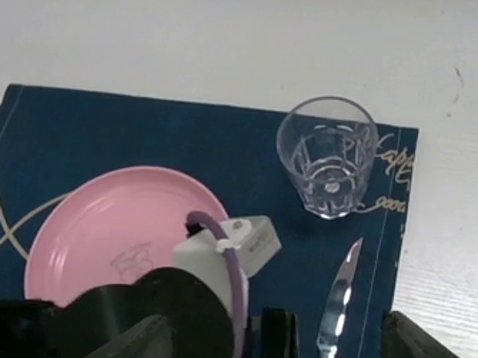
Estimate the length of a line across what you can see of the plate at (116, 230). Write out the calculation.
Real size ≈ 18.4 cm
Opposite edges: (25, 273), (204, 187)
Apparent size = √((204 - 25)² + (273 - 187)²) = 199 px
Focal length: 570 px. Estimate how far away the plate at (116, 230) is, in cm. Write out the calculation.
Depth = focal length × real size / apparent size = 570 × 18.4 / 199 = 52.7 cm
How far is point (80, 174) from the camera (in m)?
0.580
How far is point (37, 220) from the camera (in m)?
0.567
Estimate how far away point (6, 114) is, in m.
0.621
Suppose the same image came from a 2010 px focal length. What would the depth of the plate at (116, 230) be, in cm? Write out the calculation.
Depth = focal length × real size / apparent size = 2010 × 18.4 / 199 = 185.8 cm
